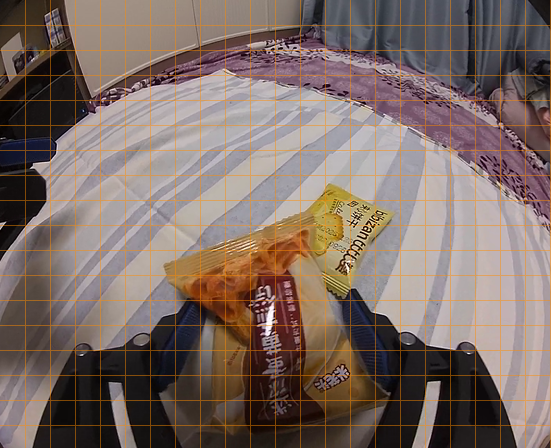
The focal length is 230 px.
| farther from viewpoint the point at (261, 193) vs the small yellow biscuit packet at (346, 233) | The point at (261, 193) |
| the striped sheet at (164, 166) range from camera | 20cm |
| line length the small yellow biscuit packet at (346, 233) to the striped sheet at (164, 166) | 18cm |
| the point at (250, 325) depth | 8cm |
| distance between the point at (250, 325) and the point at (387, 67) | 111cm |
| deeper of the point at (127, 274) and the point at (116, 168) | The point at (116, 168) |
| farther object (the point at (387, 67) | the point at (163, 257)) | The point at (387, 67) |
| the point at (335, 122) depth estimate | 27cm |
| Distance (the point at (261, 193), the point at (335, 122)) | 17cm |
